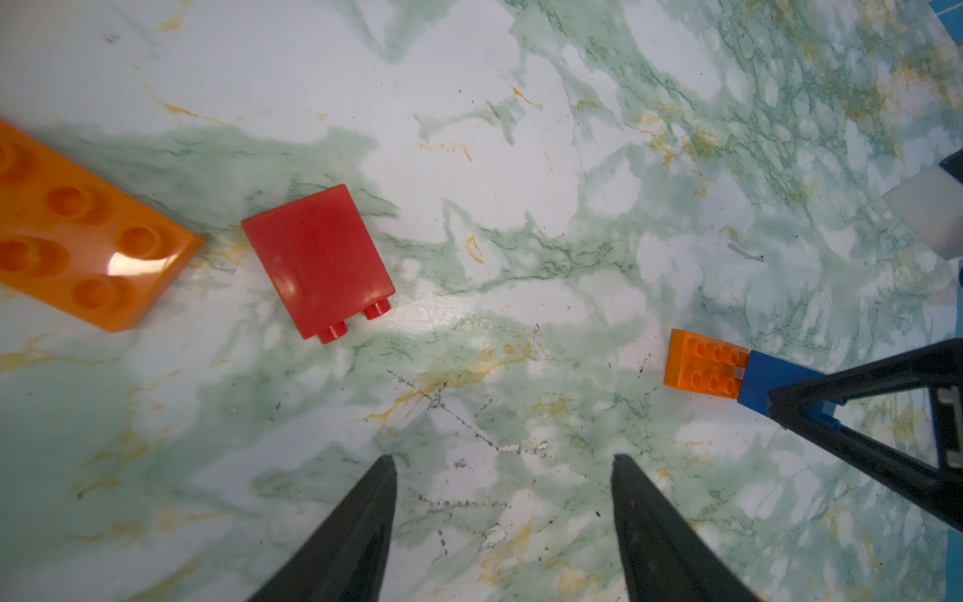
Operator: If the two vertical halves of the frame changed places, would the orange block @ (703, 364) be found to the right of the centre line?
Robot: no
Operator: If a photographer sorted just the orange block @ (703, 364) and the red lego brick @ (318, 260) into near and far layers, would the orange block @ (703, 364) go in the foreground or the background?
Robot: the background
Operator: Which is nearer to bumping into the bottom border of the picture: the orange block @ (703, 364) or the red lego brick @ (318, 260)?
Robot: the orange block
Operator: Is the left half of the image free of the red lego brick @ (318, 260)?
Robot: no
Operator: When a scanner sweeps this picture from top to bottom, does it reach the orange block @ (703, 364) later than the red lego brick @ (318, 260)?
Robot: yes
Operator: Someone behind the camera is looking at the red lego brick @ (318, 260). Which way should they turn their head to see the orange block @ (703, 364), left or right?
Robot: right
